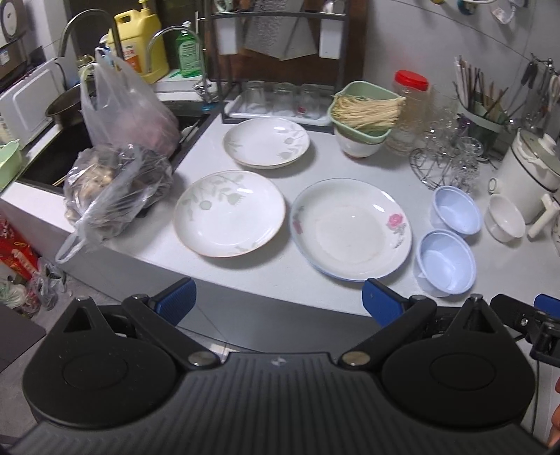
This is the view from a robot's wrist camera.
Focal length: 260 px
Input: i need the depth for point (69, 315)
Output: 6.8 cm.
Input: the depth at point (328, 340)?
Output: 45.7 cm.
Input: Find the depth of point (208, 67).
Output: 61.3 cm.
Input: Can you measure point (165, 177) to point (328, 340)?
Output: 41.9 cm.
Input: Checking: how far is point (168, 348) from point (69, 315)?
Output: 4.6 cm.
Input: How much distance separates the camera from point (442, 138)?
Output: 49.9 cm.
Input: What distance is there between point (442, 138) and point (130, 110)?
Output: 69.5 cm.
